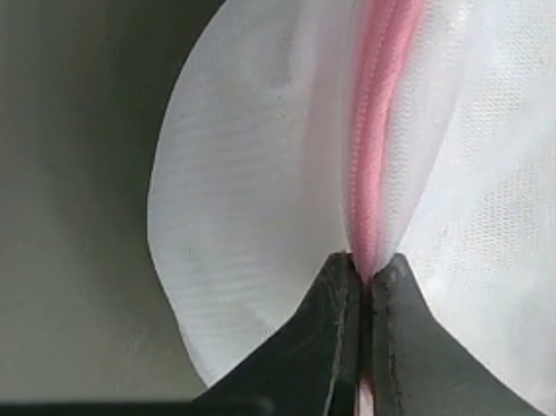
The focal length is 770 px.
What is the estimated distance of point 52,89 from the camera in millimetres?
177

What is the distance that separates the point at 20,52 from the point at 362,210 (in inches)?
3.47

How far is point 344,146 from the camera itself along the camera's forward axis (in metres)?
0.132

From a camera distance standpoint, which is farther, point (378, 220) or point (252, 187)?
point (252, 187)

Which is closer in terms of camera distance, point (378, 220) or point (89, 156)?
point (378, 220)

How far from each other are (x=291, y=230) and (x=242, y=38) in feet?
0.143

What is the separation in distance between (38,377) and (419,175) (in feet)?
0.365

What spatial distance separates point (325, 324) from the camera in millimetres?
105

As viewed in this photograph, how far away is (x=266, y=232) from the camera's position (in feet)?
0.516

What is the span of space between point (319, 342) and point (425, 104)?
56mm

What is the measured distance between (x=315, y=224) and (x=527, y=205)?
57 mm

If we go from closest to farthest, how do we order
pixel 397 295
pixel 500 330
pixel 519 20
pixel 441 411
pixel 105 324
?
pixel 441 411 < pixel 397 295 < pixel 519 20 < pixel 500 330 < pixel 105 324

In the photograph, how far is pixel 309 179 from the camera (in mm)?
147

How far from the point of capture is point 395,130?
0.428 feet

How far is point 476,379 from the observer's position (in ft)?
0.279

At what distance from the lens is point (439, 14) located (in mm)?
132

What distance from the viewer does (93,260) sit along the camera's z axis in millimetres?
194

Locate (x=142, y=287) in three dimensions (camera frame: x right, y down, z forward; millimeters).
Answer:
(-34, 20, 203)

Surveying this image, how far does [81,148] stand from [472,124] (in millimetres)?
90

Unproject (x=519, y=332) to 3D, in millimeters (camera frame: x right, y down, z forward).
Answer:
(59, 30, 183)

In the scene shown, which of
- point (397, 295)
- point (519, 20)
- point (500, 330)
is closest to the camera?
point (397, 295)

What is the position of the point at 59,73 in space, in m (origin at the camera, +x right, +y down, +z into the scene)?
(-0.048, -0.030, 0.177)
